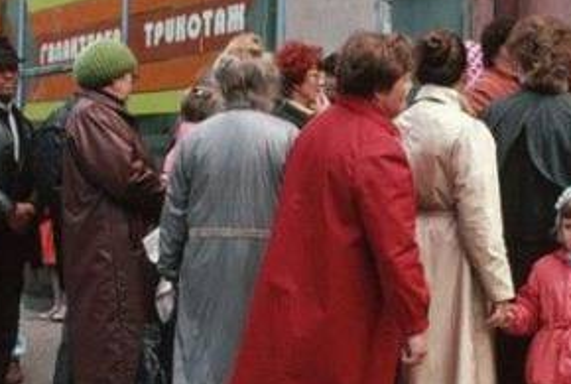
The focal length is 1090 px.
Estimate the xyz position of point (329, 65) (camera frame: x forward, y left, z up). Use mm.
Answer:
(5684, -232, 654)

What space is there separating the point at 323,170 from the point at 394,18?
4.86m

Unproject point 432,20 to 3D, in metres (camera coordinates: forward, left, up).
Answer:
(8.30, -1.12, 1.31)

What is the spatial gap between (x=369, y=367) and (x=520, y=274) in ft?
2.85

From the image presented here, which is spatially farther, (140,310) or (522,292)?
(140,310)

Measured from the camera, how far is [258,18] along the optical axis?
8692mm

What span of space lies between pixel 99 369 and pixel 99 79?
123 cm

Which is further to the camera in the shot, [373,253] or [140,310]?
[140,310]

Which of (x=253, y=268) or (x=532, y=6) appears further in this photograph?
(x=532, y=6)

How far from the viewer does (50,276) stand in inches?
388

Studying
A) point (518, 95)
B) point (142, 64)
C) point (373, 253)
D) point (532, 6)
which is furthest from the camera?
point (142, 64)

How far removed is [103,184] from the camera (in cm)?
469

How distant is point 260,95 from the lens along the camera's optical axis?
175 inches

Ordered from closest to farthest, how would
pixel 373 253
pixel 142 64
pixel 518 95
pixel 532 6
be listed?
pixel 373 253
pixel 518 95
pixel 532 6
pixel 142 64

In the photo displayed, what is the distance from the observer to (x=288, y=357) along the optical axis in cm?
362

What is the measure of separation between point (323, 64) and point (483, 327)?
83.8 inches

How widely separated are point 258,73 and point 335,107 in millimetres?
736

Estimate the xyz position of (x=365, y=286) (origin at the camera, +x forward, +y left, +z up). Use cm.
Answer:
(359, -26, -31)

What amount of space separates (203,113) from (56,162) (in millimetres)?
818

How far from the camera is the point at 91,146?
4692mm

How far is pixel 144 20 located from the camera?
9.90 metres

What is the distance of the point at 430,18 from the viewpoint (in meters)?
8.30

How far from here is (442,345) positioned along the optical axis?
3.91 metres
